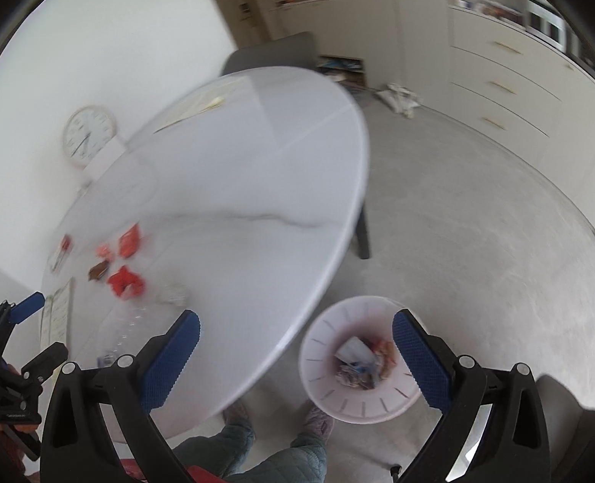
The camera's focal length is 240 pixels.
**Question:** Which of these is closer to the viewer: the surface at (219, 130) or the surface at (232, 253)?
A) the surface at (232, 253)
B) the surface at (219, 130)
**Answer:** A

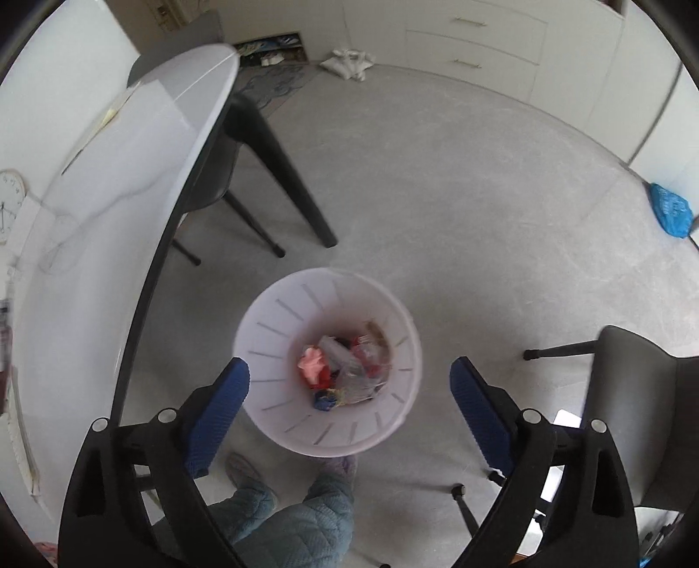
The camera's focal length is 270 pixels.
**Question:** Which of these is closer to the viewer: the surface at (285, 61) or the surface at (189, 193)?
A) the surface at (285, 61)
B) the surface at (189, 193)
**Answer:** B

